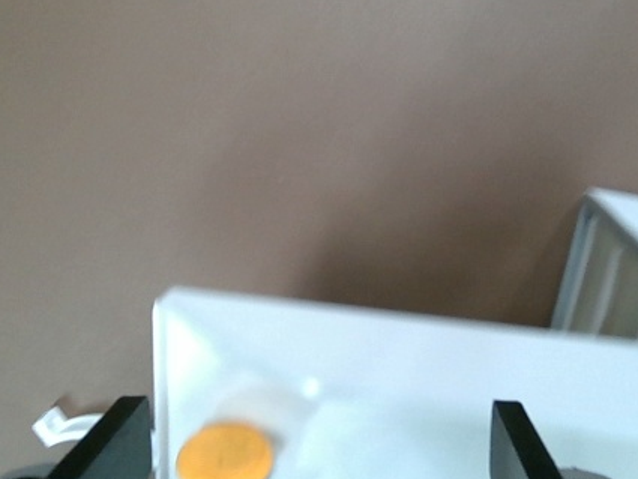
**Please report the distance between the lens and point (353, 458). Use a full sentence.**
Point (353, 458) is at a depth of 0.285 m.

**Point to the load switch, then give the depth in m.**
I don't see the load switch anywhere in the frame.

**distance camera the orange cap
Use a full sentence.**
Measured from the camera, the orange cap is 0.273 m away.

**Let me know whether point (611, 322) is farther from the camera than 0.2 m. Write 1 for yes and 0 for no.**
1

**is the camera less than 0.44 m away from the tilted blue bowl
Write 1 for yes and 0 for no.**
The camera can't see the tilted blue bowl from here.

